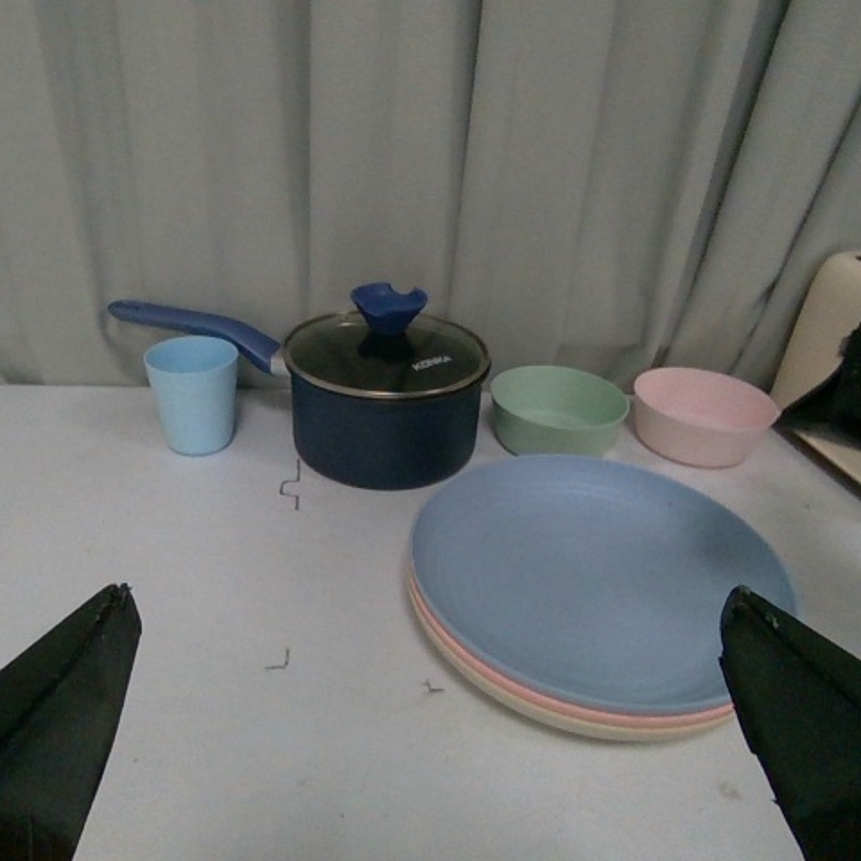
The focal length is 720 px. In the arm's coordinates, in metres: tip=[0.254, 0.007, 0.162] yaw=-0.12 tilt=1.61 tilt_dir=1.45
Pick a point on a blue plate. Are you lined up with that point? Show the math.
Blue plate: pixel (592, 574)
Going straight down, the gripper lands: below the picture
Offset right in the picture ≈ 0.163 m
Offset up in the picture ≈ 0.298 m
Picture right, in the arm's axes = (cos(yaw), sin(yaw)) = (cos(-0.12), sin(-0.12)) = (0.993, -0.120)
Picture up, in the arm's axes = (-sin(yaw), cos(yaw)) = (0.120, 0.993)
Move = offset right × picture right + offset up × picture up = 0.163 × (0.993, -0.120) + 0.298 × (0.120, 0.993) = (0.198, 0.276) m
New position = tip + move = (0.254, 0.007) + (0.198, 0.276) = (0.452, 0.283) m
Distance to move = √(0.198² + 0.276²) = 0.340 m
Lined up (within 0.02 m)? 0.340 ≥ 0.02, so no
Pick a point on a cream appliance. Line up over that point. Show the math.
Cream appliance: pixel (852, 343)
Going straight down, the gripper lands: below the picture
Offset right in the picture ≈ 0.265 m
Offset up in the picture ≈ 0.280 m
Picture right, in the arm's axes = (cos(yaw), sin(yaw)) = (cos(-0.12), sin(-0.12)) = (0.993, -0.120)
Picture up, in the arm's axes = (-sin(yaw), cos(yaw)) = (0.120, 0.993)
Move = offset right × picture right + offset up × picture up = 0.265 × (0.993, -0.120) + 0.280 × (0.120, 0.993) = (0.297, 0.246) m
New position = tip + move = (0.254, 0.007) + (0.297, 0.246) = (0.551, 0.253) m
Distance to move = √(0.297² + 0.246²) = 0.386 m
Lined up already (within 0.02 m)? 0.386 ≥ 0.02, so no
